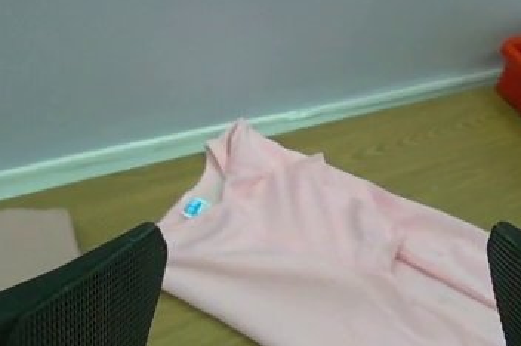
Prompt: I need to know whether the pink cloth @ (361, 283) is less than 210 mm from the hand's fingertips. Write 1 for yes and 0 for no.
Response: 0

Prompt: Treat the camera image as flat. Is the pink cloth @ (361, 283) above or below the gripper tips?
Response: below

